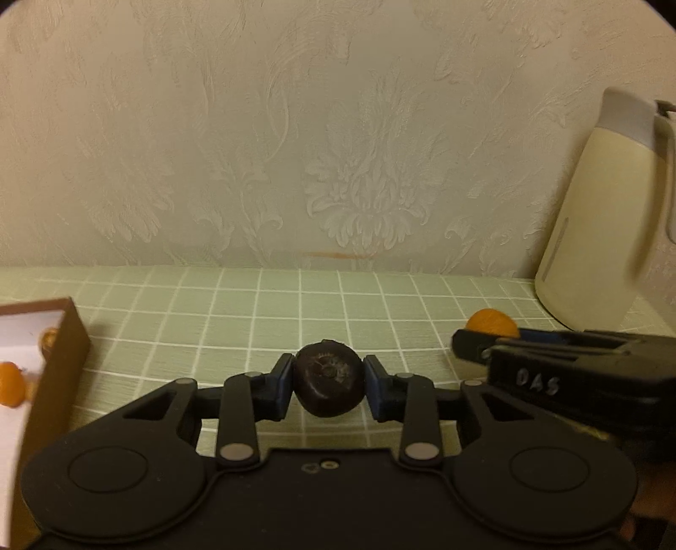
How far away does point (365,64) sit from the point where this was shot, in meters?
0.23
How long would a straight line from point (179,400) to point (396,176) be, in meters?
0.29
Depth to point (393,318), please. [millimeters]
269
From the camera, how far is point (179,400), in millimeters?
79
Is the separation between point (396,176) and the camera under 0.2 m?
No.
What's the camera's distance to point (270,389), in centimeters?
11
